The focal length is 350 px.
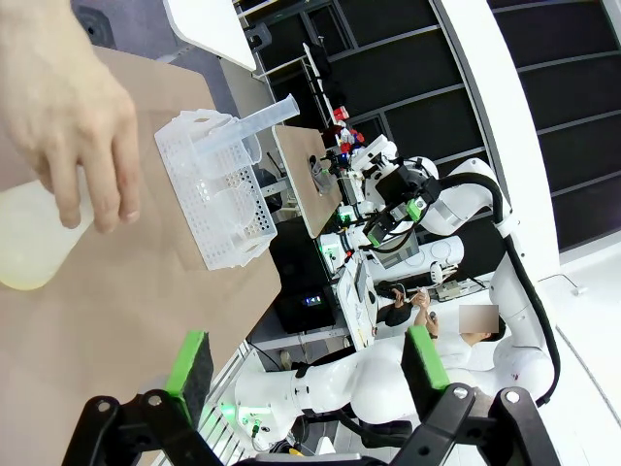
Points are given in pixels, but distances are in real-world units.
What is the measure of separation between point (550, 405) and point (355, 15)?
5.210m

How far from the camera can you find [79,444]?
0.073 meters

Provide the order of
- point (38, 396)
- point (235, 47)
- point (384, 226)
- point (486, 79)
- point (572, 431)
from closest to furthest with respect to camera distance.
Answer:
point (38, 396) < point (384, 226) < point (235, 47) < point (572, 431) < point (486, 79)

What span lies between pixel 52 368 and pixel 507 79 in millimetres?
5012

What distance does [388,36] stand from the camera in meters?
4.222

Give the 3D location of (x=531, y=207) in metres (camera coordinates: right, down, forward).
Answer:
(3.015, -0.435, 4.085)

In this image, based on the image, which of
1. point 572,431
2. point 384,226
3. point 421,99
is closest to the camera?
point 384,226

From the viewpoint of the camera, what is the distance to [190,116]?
576 millimetres

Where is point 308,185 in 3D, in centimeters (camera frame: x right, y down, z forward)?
(-0.3, -29.3, 190.7)

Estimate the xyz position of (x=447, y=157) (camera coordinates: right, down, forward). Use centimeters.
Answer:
(188.6, -110.7, 442.4)

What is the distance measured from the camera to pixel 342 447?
269.1cm

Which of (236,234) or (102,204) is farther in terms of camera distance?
(236,234)

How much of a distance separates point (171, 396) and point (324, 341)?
3655mm

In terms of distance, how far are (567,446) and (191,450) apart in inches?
119.73

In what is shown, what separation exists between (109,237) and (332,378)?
0.544 meters

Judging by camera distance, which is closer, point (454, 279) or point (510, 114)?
point (510, 114)

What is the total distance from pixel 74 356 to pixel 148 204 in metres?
0.274

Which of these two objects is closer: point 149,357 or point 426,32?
point 149,357

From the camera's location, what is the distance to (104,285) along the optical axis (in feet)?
1.268

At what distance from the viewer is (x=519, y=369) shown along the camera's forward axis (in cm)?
57.4

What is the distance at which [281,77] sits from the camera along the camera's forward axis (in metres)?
4.616

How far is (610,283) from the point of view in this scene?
123.69 inches

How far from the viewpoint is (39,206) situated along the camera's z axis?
295 millimetres
